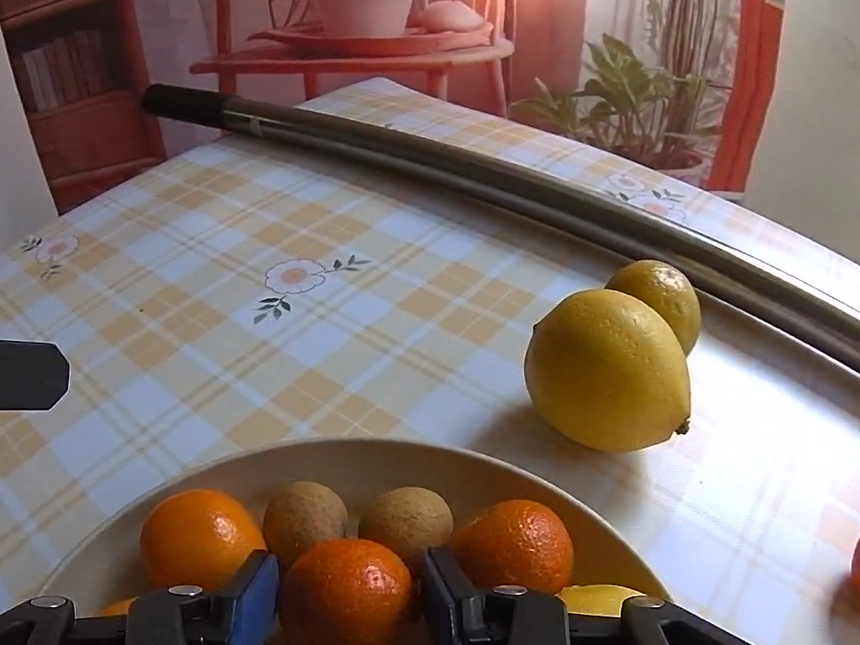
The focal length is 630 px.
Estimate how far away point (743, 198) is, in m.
0.988
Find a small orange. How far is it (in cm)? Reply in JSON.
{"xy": [519, 542], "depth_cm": 15.9}
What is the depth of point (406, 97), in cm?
51.4
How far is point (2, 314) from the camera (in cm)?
31.6
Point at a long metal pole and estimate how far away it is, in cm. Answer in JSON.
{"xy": [608, 223], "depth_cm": 30.1}
